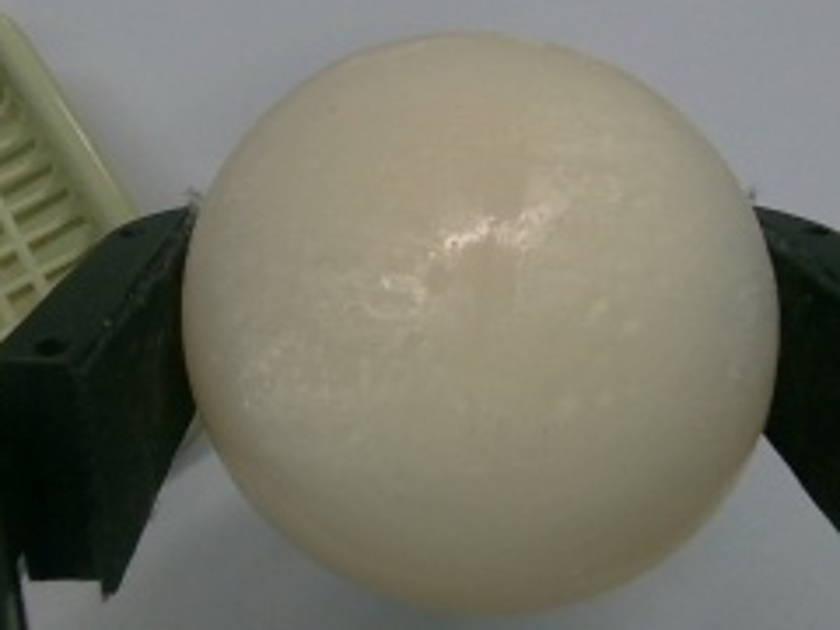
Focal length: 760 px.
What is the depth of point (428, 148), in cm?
7.6
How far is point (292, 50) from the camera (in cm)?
22.8
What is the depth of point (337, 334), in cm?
7.1
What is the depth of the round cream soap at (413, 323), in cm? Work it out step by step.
Actual size ~ 6.0 cm
Endpoints: (183, 323), (775, 323)
Apparent size = 775 - 183 = 592 px
Depth = focal length * actual size / apparent size = 760 * 6.0 / 592 = 7.7 cm
